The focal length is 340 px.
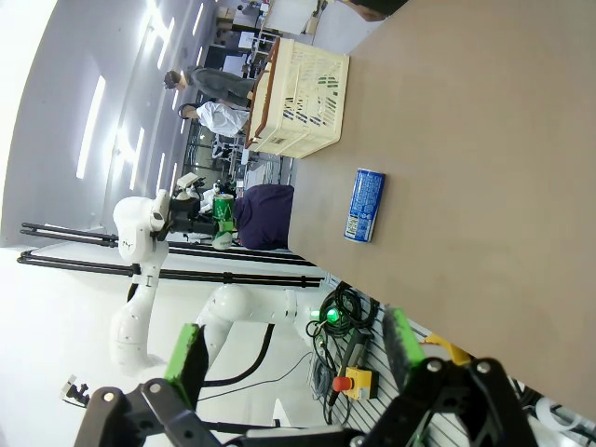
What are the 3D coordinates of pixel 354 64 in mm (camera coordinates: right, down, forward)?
(146, -430, 794)

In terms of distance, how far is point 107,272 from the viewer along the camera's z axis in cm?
151.6

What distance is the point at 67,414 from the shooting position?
1.106 m

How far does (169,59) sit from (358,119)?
14.121ft

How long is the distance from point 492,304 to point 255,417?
1259mm

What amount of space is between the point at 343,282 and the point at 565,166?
2.508 ft

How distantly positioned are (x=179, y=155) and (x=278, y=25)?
2441 millimetres

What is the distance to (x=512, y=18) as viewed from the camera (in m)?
0.298

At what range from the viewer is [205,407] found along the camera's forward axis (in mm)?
1239

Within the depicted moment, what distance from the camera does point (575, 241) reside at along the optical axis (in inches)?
9.04

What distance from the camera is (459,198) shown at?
40.2 centimetres

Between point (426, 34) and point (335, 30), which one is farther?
point (335, 30)

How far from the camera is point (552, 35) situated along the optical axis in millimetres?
243

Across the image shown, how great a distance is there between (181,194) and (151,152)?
148.78 inches

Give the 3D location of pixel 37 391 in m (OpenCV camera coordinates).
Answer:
(-1.219, 0.756, 1.097)

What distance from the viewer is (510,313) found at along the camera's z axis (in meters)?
0.296

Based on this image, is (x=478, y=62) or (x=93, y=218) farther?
(x=93, y=218)

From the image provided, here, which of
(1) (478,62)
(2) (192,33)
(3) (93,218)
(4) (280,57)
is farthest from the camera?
(2) (192,33)

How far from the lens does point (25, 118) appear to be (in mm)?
1615

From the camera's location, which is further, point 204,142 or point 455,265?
point 204,142

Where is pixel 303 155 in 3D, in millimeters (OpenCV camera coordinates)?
(17, -251, 1118)

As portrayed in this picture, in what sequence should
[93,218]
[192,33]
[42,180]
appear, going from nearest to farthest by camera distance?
[42,180] → [93,218] → [192,33]

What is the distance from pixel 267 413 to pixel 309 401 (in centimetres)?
35.4
